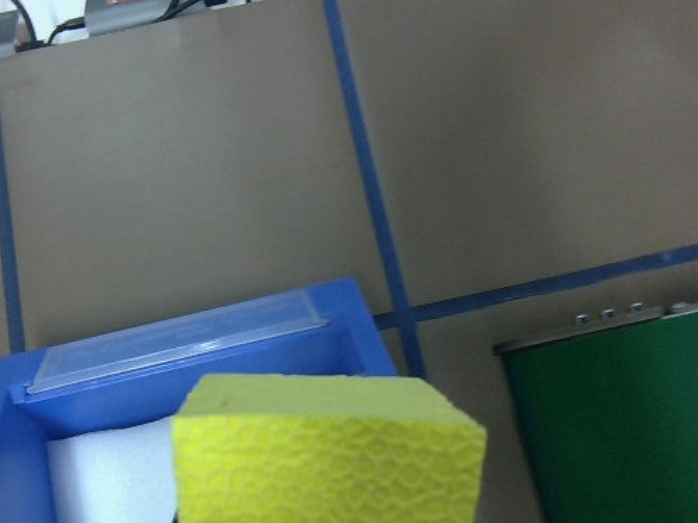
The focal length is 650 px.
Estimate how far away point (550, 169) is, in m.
0.412
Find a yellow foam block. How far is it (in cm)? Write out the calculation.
Location: (328, 488)
Opposite edges: (179, 506), (474, 506)
Size in pixels = 474 - 179 = 295 px
Actual size ≈ 5.9 cm
Distance = focal length * actual size / size in pixels = 650 * 5.9 / 295 = 13.0 cm
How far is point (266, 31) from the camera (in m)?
0.446
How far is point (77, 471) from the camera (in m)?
0.359
